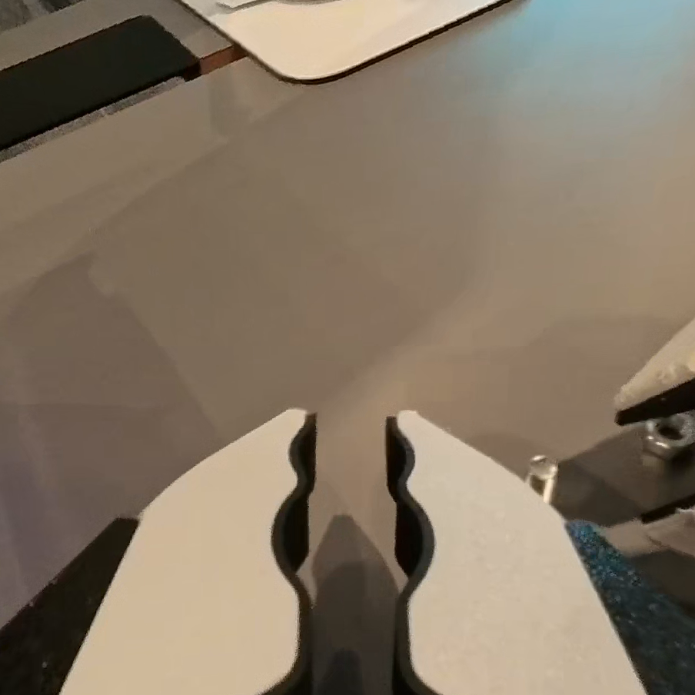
Could you check which is nearer to the camera, pixel (373,84) or pixel (114,356)?

In the comparison between pixel (373,84) and pixel (114,356), the closer to the camera is pixel (114,356).

How far into the scene is pixel (578,187), counting from the camera?

In this image, the depth of pixel (578,187) is roughly 26.9 cm.

the depth at pixel (3,494)?

Pixel (3,494) lies at roughly 20.4 cm from the camera.

Is pixel (88,357) more remote from the camera than pixel (585,647)? Answer yes or no.

yes

the depth at pixel (145,81)?

Looking through the camera, pixel (145,81) is about 39.7 cm away.

What's the spatial distance between pixel (145,81) and pixel (3,494)?

The real-world distance between pixel (145,81) and pixel (3,494) is approximately 27.8 cm.

